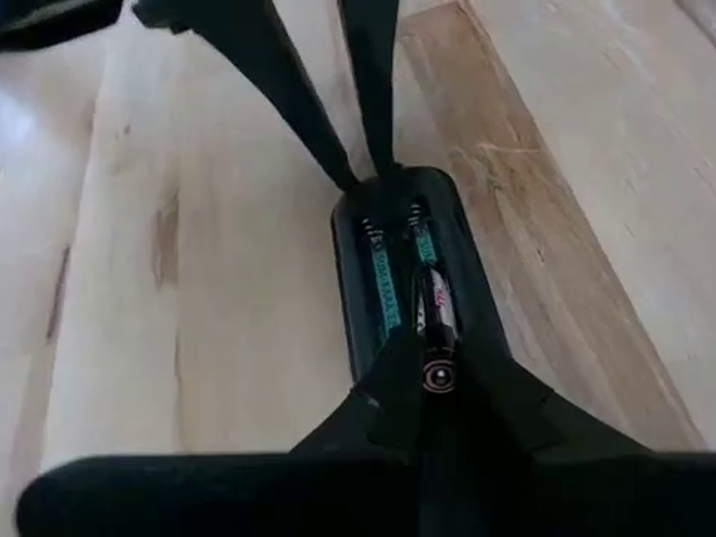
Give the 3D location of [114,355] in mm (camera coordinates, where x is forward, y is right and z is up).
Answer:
(157, -76, -28)

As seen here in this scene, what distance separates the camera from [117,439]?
14.3 cm

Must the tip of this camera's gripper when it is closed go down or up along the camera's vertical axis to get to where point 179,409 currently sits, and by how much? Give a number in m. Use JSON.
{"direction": "down", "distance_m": 0.022}

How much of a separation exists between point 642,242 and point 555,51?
84mm

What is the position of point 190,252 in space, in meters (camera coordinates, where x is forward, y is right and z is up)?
(0.170, -0.057, 0.005)

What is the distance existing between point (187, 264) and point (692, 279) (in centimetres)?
15.3

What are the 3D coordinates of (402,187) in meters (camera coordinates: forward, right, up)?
(0.138, 0.013, 0.023)

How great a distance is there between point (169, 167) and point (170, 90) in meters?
0.047

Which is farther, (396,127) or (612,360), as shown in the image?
(396,127)

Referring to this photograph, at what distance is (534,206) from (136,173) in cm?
15.1

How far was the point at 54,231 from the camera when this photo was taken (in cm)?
19.1

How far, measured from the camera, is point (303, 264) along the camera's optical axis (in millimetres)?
155

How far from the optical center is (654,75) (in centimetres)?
15.6

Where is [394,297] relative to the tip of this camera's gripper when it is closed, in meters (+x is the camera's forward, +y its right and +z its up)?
(0.010, -0.009, 0.011)

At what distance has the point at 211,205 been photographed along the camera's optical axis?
0.584ft

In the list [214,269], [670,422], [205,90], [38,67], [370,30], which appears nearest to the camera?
[670,422]

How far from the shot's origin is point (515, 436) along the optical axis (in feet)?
0.199

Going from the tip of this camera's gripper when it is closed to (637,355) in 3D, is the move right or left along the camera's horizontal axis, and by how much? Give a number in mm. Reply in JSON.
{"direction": "right", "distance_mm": 52}

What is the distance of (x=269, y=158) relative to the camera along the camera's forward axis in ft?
0.597

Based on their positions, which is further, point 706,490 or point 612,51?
point 612,51

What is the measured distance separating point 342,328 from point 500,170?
7.2 cm

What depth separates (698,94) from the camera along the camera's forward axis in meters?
0.148

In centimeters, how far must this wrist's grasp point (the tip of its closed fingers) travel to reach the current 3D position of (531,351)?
3.2

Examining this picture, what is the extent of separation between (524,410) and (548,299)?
0.233 ft

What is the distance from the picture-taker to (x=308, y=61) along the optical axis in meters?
0.204

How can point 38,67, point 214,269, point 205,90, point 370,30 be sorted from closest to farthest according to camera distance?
point 370,30 < point 214,269 < point 205,90 < point 38,67
